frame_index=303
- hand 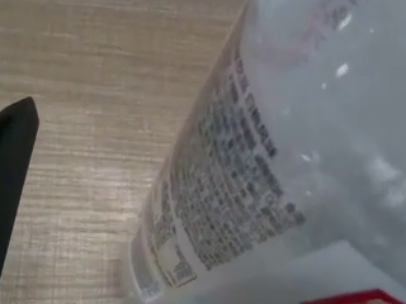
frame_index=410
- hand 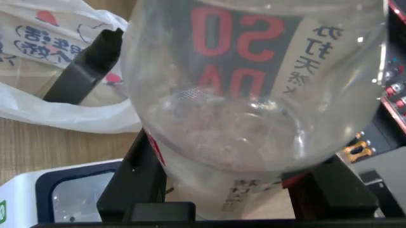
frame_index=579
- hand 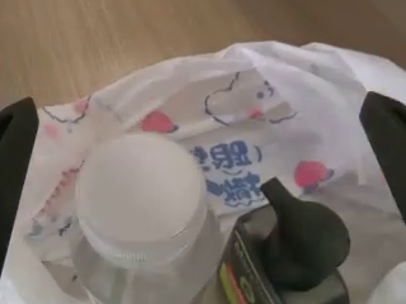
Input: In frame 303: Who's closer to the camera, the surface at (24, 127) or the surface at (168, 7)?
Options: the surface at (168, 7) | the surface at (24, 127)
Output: the surface at (24, 127)
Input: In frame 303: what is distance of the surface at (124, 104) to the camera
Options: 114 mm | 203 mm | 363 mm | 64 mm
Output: 203 mm
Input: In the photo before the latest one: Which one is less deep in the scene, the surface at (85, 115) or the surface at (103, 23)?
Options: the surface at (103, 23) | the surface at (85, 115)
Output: the surface at (85, 115)
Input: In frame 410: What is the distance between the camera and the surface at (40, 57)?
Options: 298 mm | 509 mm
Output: 298 mm
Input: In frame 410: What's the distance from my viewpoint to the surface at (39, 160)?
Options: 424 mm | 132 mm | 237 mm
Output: 237 mm
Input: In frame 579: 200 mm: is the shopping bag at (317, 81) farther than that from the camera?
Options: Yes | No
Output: Yes
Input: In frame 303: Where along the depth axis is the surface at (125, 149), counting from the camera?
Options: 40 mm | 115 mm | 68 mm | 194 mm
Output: 194 mm
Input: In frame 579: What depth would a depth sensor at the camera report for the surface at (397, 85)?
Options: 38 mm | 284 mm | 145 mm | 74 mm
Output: 284 mm
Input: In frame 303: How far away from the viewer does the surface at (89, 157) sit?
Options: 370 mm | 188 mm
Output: 188 mm
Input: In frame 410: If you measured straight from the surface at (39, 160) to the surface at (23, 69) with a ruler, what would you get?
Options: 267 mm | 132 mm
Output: 132 mm
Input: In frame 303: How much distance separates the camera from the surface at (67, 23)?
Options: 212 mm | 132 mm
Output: 212 mm
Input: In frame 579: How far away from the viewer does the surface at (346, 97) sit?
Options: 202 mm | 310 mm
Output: 310 mm
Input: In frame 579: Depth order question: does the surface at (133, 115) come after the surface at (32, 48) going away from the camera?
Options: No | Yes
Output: No
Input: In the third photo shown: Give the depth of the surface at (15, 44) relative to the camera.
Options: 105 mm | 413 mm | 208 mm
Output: 413 mm
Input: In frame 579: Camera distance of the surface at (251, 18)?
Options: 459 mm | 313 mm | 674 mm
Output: 459 mm
